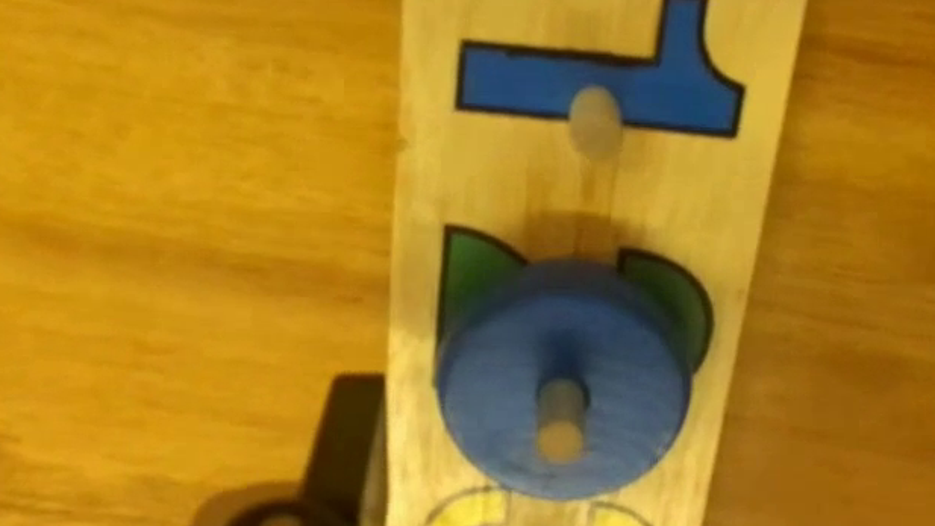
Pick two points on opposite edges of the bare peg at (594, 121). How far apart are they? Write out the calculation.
Actual size ≈ 1.1 cm
Endpoints: (587, 87), (604, 161)
Size in pixels = √((604 - 587)² + (161 - 87)²) = 76 px
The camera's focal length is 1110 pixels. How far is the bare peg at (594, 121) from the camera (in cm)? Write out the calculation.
Depth = focal length · actual size / size in pixels = 1110 · 1.1 / 76 = 16.1 cm
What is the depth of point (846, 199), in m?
0.169
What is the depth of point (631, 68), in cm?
15.3
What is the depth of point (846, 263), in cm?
17.3
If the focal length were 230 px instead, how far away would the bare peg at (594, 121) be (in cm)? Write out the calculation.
Depth = focal length · actual size / size in pixels = 230 · 1.1 / 76 = 3.3 cm
